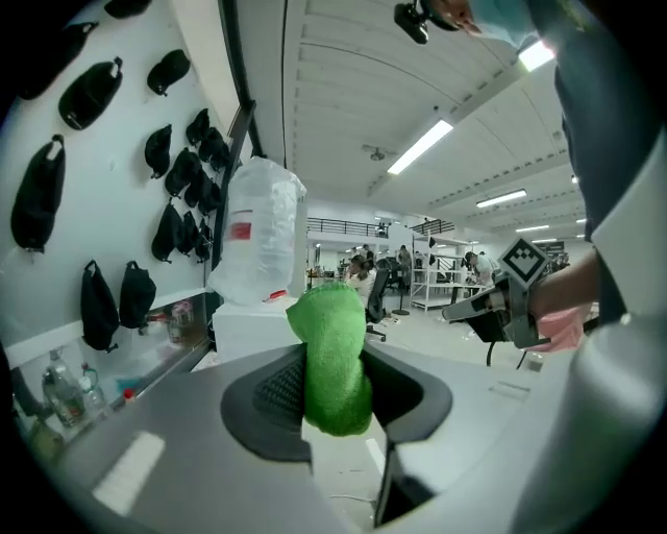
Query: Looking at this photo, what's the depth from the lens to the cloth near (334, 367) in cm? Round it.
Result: About 9 centimetres
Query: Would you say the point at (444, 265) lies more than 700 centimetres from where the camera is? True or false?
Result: False
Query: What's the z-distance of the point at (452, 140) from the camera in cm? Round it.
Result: About 159 centimetres
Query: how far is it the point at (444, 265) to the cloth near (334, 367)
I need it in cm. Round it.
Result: About 483 centimetres
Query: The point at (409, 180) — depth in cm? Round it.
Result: About 297 centimetres
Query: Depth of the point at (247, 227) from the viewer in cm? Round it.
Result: About 44 centimetres
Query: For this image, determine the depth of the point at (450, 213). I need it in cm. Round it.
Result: About 410 centimetres
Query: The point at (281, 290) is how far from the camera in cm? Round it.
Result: About 57 centimetres
